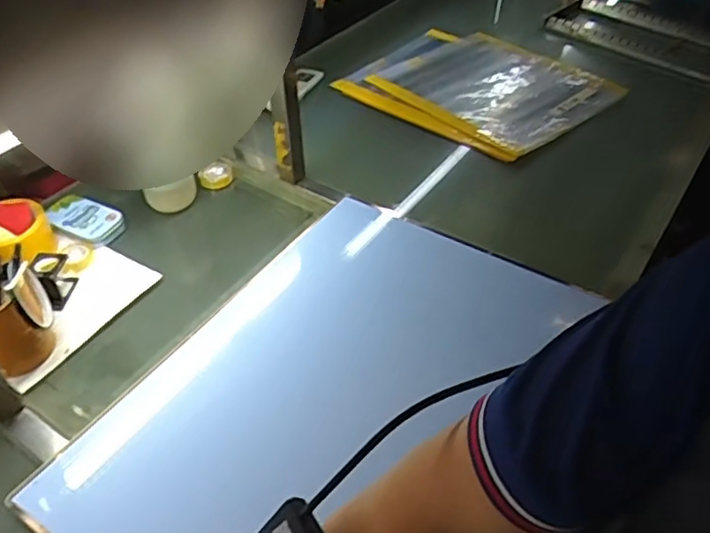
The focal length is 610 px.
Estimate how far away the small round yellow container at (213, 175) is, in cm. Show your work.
Endpoints: (197, 175), (233, 175)
Physical size ≈ 5.8 cm
Size in the image = 233 - 197 = 36 px
Distance from the camera = focal length × physical size / size in the image = 610 × 5.8 / 36 = 98.3 cm
